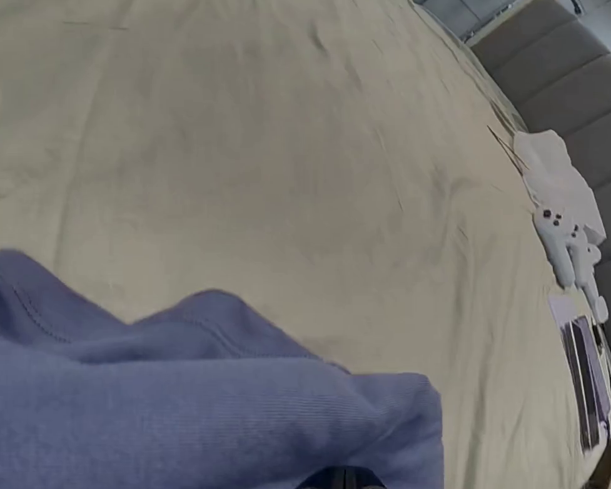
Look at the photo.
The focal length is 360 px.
In camera coordinates, pixel (492, 399) has a depth of 20.2 cm.
Measured in 3D, the distance from pixel (111, 370) to pixel (276, 402) is 5.1 cm.
Along the camera's viewing axis, pixel (176, 75) is 17.8 cm out.
